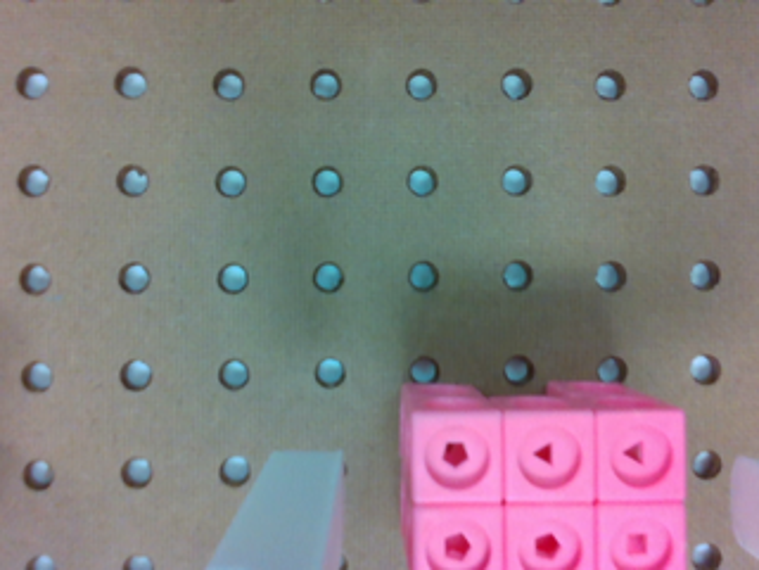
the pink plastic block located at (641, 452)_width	0.7 inches
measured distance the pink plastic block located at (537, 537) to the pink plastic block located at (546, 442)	0.8 inches
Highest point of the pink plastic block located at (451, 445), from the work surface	1.5 inches
